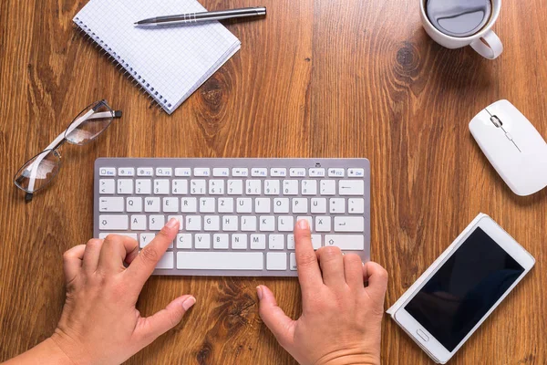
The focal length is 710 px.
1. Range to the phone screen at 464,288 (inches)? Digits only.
28.4
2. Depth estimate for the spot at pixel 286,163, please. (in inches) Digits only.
28.8
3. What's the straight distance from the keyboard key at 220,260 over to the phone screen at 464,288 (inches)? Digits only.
9.8
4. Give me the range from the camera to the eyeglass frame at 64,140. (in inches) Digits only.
29.6
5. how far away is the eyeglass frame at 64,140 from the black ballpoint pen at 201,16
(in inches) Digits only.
7.7
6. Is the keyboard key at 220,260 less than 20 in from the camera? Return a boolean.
False
